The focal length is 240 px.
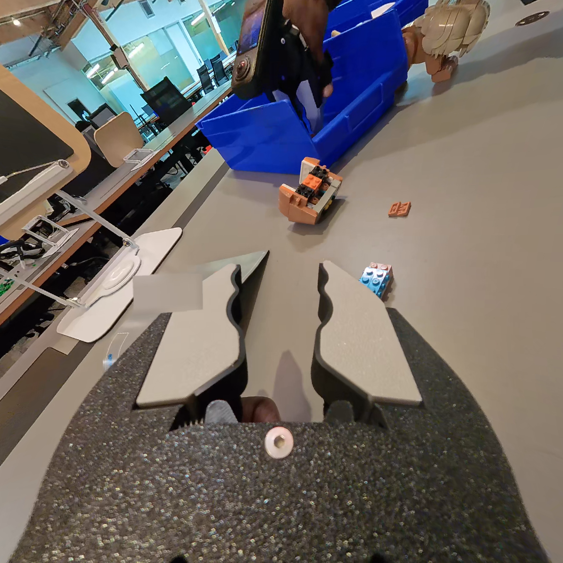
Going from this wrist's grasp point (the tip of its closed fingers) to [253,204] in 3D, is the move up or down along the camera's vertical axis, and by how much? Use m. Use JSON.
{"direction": "up", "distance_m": 0.112}

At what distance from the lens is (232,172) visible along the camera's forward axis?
504 millimetres

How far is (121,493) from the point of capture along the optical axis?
0.04m

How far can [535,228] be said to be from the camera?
163 mm

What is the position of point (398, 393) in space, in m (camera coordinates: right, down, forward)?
(0.031, 0.030, 0.063)

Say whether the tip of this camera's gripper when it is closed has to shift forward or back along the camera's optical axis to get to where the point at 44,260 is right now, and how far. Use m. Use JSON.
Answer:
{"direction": "forward", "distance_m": 1.205}

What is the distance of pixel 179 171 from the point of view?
422.4cm

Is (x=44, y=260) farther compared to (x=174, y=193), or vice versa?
(x=44, y=260)

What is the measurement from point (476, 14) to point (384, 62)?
105 millimetres

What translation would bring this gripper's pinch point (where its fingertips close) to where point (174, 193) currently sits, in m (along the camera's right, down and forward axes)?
(-0.269, -0.212, 0.452)

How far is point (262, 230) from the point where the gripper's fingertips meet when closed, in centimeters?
18.1

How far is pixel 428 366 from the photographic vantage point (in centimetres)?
6.9

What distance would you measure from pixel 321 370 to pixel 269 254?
8.37 inches

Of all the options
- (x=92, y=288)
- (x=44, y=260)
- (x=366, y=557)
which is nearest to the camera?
(x=366, y=557)

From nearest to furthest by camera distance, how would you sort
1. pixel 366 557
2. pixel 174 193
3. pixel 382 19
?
1. pixel 366 557
2. pixel 382 19
3. pixel 174 193

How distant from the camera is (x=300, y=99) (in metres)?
0.36

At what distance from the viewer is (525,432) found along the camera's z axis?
0.357 ft

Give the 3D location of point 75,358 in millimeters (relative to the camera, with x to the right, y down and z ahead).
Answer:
(-275, 103, 315)

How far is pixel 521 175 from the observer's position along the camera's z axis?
0.19 m

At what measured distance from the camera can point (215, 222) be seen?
389 millimetres

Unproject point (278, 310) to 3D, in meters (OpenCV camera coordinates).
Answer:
(-0.003, 0.027, 0.218)

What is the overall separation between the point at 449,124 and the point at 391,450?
1.193 ft

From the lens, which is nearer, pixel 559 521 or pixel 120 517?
pixel 120 517

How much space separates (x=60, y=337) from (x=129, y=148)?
184.7 cm

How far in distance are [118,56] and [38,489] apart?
636.3cm

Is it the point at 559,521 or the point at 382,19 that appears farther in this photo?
the point at 382,19

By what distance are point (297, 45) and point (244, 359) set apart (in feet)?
1.31
